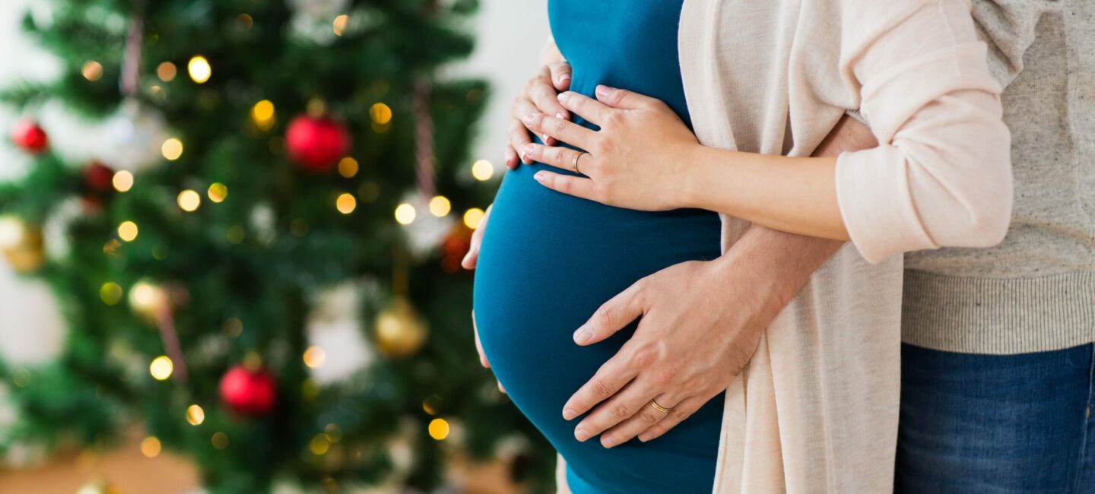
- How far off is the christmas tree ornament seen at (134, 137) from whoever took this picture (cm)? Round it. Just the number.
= 128
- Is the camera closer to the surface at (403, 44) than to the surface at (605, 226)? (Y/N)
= N
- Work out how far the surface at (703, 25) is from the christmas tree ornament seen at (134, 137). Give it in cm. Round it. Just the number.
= 79
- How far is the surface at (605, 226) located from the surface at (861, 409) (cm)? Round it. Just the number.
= 20
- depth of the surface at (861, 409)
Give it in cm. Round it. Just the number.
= 73
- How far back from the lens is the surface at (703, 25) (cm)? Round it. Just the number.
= 70
